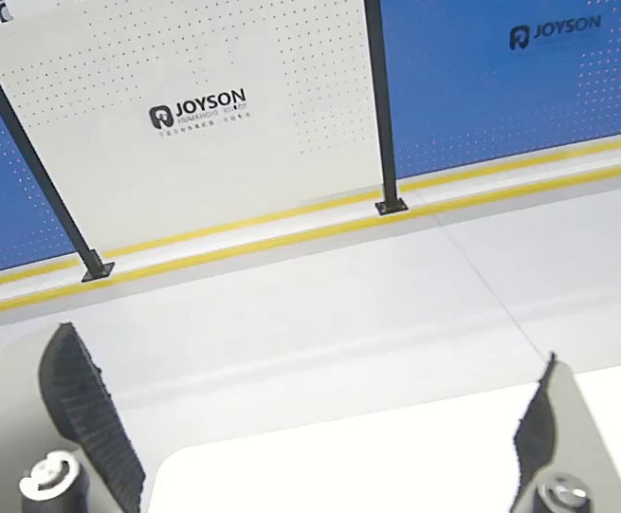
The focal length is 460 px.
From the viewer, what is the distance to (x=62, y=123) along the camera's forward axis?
2.028 meters

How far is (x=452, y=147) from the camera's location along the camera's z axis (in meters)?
2.154

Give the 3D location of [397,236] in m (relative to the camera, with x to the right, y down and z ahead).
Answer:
(0.377, -0.084, 2.003)

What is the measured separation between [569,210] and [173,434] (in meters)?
1.758

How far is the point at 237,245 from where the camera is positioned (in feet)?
7.180

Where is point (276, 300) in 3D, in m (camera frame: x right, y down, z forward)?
(-0.135, 0.171, 1.799)

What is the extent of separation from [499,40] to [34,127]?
6.395ft

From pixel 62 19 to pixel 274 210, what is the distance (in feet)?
3.570

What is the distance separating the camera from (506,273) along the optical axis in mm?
1630

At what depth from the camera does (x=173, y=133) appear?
2063 mm

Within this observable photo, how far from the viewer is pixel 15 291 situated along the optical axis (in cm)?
228.2

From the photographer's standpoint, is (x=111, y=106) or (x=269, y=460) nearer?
(x=269, y=460)

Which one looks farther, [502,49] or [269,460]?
[502,49]

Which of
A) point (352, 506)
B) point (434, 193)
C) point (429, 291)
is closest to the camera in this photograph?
point (352, 506)

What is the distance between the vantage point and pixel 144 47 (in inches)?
75.03

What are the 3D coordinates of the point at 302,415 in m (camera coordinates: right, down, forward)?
(-0.024, 0.465, 1.286)

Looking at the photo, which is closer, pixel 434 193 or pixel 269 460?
pixel 269 460

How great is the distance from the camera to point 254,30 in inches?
74.71

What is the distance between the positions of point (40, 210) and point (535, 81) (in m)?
2.294

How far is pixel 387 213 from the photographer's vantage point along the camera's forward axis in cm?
218.2

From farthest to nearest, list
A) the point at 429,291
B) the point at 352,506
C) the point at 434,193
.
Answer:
1. the point at 434,193
2. the point at 429,291
3. the point at 352,506

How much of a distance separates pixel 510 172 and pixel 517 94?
0.342 meters

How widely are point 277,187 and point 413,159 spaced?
640mm
